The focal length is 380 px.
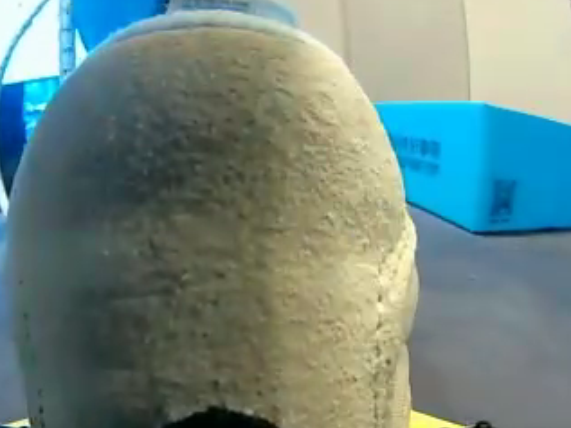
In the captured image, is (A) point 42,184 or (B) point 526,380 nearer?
(A) point 42,184

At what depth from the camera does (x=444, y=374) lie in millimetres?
157

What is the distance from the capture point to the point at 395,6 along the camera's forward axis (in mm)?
1964

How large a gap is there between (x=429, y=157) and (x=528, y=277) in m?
0.226

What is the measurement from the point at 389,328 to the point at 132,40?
6.5 centimetres

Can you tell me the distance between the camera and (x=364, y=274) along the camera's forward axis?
0.059 m

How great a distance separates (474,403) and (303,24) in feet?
6.625

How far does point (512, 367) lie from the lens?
15.8 cm

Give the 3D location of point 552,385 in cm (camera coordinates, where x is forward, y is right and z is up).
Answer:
(14.0, 13.7, -7.7)

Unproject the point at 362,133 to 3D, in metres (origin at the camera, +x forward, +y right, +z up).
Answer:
(0.063, 0.013, 0.014)

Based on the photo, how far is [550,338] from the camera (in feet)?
0.591

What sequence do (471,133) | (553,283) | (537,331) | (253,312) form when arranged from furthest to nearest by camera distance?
(471,133) → (553,283) → (537,331) → (253,312)

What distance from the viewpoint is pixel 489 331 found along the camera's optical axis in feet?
0.632

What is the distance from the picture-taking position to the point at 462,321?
0.206 m

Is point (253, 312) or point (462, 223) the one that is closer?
point (253, 312)

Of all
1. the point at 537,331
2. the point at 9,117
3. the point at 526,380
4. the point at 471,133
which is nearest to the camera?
the point at 526,380

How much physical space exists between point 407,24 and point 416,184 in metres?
1.961

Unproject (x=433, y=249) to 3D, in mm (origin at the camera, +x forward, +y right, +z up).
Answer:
(332, 138, -29)

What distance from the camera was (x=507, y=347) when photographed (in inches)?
6.92

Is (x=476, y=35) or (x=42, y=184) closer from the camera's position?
(x=42, y=184)

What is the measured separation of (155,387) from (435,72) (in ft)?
7.986

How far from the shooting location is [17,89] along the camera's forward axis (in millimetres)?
1587

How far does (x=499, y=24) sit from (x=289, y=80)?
2543 millimetres
